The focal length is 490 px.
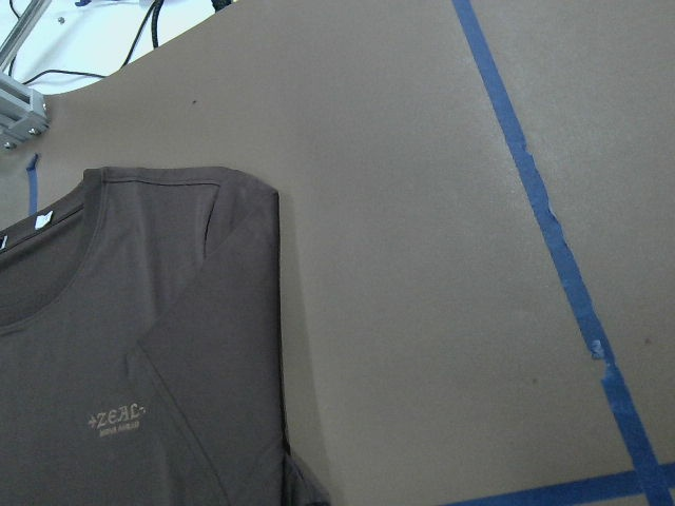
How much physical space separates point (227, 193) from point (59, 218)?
0.173 m

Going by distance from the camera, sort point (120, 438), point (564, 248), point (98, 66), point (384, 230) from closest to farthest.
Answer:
point (564, 248), point (384, 230), point (120, 438), point (98, 66)

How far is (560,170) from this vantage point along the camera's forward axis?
27.1cm

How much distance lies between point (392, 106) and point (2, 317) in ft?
1.209

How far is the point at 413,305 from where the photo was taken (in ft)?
0.922

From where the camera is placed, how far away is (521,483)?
0.775 ft

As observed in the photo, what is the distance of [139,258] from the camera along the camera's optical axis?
0.373 m

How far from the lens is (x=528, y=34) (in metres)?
0.301

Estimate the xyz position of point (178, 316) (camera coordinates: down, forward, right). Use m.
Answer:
(0.046, 0.342, -0.112)

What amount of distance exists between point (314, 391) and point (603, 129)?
22.1 cm

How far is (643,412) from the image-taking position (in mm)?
225

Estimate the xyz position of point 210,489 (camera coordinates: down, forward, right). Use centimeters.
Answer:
(14.5, 29.7, -7.8)

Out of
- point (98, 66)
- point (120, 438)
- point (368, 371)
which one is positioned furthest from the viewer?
point (98, 66)

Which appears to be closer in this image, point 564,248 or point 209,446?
point 564,248

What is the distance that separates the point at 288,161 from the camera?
0.345 metres

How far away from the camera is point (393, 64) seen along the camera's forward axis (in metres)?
0.333

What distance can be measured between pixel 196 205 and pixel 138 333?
103 millimetres

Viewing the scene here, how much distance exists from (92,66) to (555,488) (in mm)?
693

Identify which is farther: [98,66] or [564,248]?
[98,66]

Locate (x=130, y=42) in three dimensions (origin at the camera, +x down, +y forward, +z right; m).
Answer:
(-0.268, 0.625, -0.268)

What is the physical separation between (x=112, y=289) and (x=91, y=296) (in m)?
0.022

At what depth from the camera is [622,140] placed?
262mm

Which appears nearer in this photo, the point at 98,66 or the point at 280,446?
the point at 280,446
